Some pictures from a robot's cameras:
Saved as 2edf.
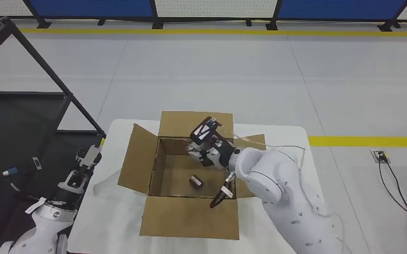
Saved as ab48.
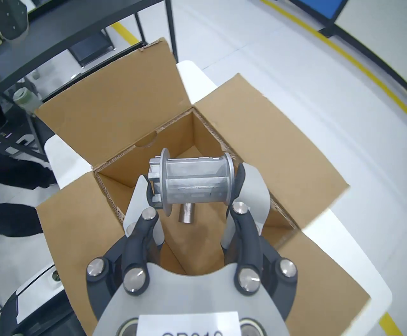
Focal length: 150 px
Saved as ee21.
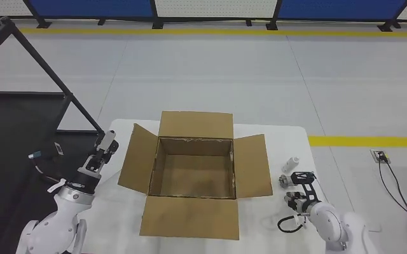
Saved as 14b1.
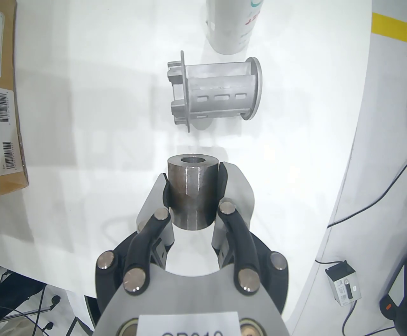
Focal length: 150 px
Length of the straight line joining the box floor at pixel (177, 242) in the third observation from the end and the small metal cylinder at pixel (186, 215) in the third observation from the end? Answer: As the crow flies, the box floor at pixel (177, 242) in the third observation from the end to the small metal cylinder at pixel (186, 215) in the third observation from the end is 7.6 cm.
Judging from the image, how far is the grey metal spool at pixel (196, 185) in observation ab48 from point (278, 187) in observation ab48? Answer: Straight-line distance, the grey metal spool at pixel (196, 185) in observation ab48 to point (278, 187) in observation ab48: 20.2 cm.
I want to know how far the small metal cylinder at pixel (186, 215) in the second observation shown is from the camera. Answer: Measured from the camera, the small metal cylinder at pixel (186, 215) in the second observation shown is 36.2 cm away.
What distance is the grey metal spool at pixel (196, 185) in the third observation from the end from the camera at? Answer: In camera coordinates, the grey metal spool at pixel (196, 185) in the third observation from the end has a depth of 10.7 cm.
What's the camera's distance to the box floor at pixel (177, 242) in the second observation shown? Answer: Measured from the camera, the box floor at pixel (177, 242) in the second observation shown is 37.8 cm away.
